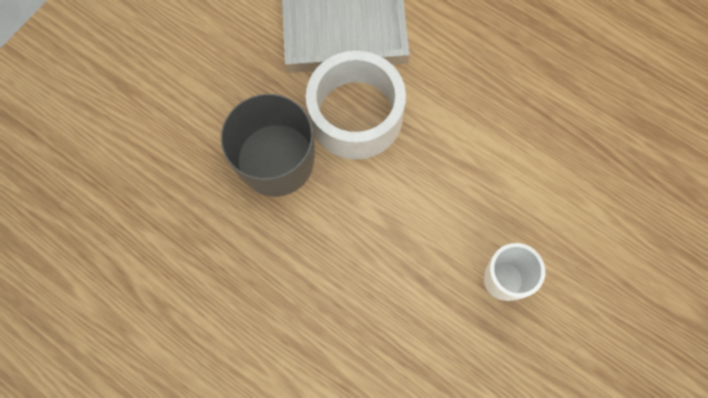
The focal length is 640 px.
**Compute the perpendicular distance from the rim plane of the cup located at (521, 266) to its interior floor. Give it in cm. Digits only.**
5.5

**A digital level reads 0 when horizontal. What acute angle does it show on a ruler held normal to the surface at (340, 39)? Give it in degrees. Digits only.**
90

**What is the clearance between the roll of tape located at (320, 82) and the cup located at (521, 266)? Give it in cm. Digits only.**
15.0

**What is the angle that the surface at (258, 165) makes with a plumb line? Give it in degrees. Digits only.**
90

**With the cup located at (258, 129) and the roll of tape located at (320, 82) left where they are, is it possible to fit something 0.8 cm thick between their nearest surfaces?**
No.

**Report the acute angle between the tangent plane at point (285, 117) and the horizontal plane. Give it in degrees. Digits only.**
86

